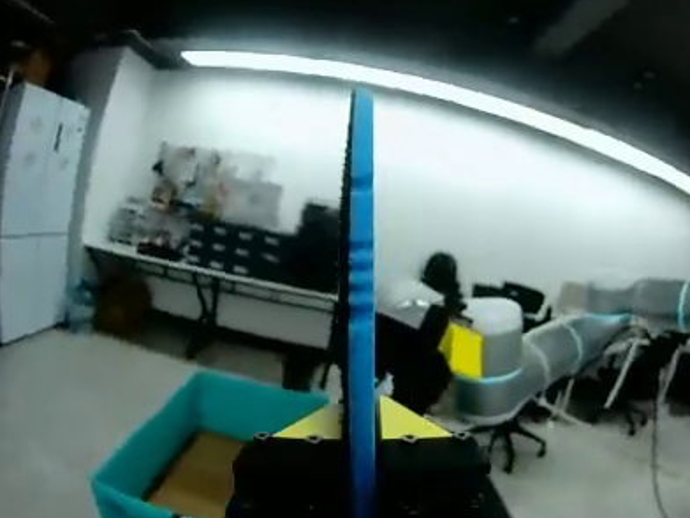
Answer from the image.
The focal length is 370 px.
Question: Which of these two is further from the camera: point (x=118, y=133), point (x=546, y=453)?
Answer: Point (x=118, y=133).

Question: Estimate depth: point (x=328, y=321). Give it in m.
Answer: 3.24 m.

Question: What distance separates point (x=78, y=420) from point (x=97, y=252)? Give it in m.
Answer: 1.83 m.

